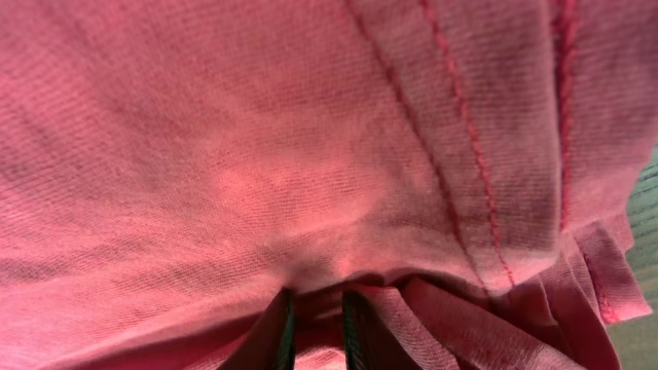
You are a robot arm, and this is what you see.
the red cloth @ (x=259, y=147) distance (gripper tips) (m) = 0.055
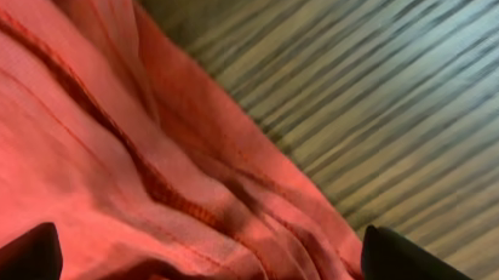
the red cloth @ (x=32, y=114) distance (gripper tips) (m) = 0.058
